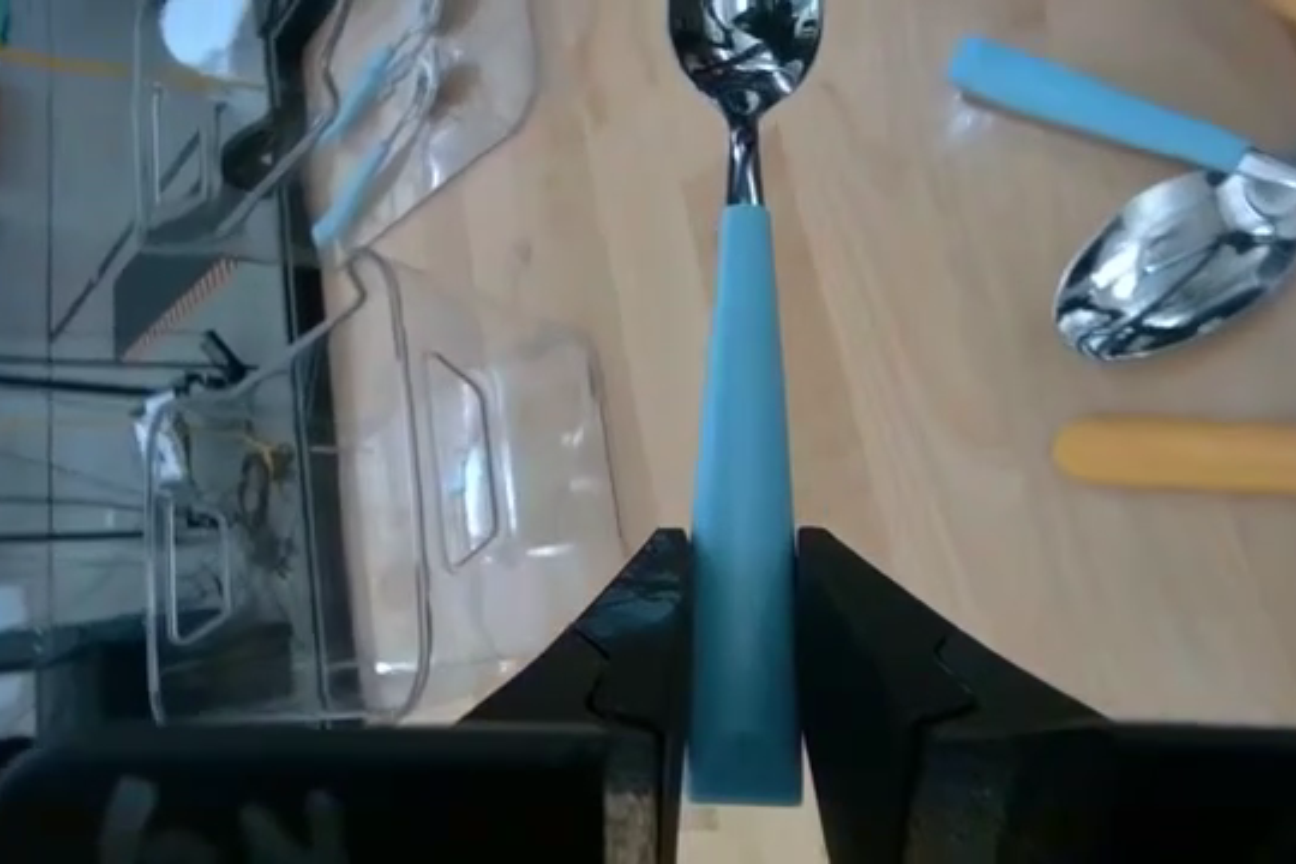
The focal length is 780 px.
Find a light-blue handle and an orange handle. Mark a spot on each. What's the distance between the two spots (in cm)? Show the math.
Light-blue handle: at (1004, 75), depth ≈ 23.2 cm
Orange handle: at (1117, 452), depth ≈ 20.4 cm
Difference across the image ≈ 11.4 cm
Depth difference = 23.2 − 20.4 = 2.8 cm
Straight-line distance = √(difference across the image² + depth difference²) = √(11.4² + 2.8²) = 11.7 cm
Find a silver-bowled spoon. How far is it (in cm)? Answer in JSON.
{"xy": [1191, 255], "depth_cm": 18.9}
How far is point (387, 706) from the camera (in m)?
0.437
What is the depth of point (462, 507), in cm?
40.1
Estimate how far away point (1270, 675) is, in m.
0.184
